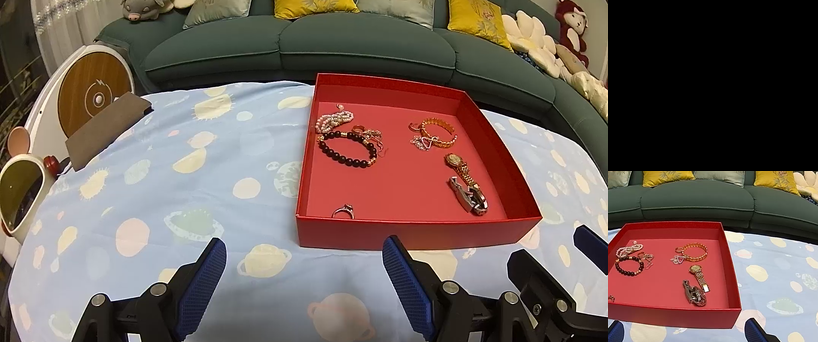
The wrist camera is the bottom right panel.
Of the silver watch @ 695,294 and the gold watch @ 698,275, the more remote from the camera is the gold watch.
Of the two, point 748,298 and the shallow red tray @ 663,317, the farther is point 748,298.
The Euclidean distance from the shallow red tray @ 663,317 to the silver watch @ 695,294 measures 6.7cm.
Of point 636,295 and point 745,241, the shallower in depth is point 636,295.
